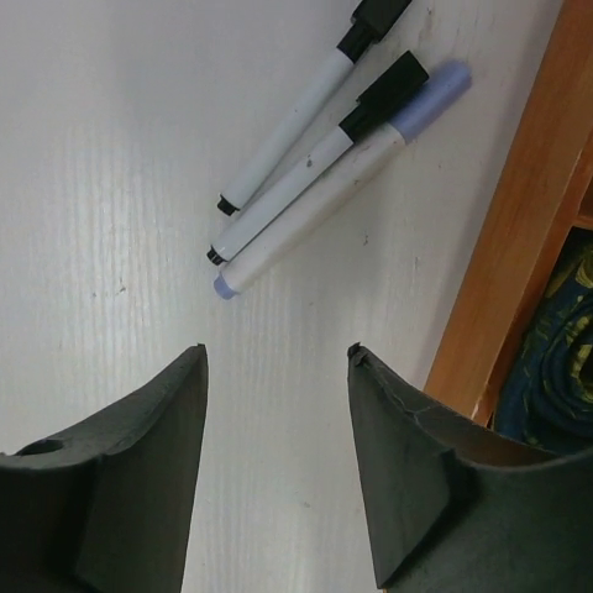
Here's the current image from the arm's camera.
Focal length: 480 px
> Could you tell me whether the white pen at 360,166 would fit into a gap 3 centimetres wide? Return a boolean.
True
